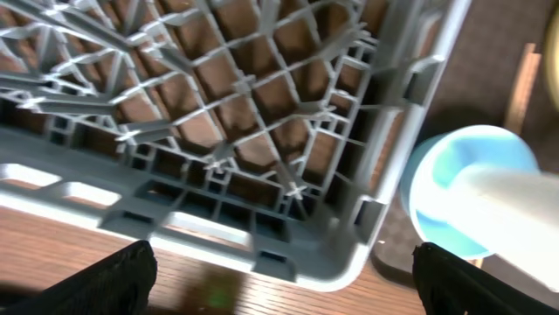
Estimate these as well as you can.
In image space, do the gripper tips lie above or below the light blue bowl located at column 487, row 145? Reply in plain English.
The gripper tips appear below the light blue bowl located at column 487, row 145 in the picture.
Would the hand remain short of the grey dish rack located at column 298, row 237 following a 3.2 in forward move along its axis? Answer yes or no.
Yes
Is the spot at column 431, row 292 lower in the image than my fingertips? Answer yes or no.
Yes.
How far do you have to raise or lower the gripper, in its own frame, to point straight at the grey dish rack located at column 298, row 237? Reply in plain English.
For the arm to point straight at the grey dish rack located at column 298, row 237, its up/down shift in the tool frame is 3.5 in down.
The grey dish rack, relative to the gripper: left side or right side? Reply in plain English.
In this image, the grey dish rack sits on the gripper's right.
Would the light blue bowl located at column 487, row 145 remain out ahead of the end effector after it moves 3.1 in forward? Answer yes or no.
Yes
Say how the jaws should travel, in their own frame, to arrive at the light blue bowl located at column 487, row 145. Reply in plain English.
Measured from the fingertips in the gripper's frame, the light blue bowl located at column 487, row 145 lies 7.4 in right, 1.2 in down and 6.5 in forward.
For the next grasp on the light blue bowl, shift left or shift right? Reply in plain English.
Relative to the end effector, the light blue bowl falls on the right.
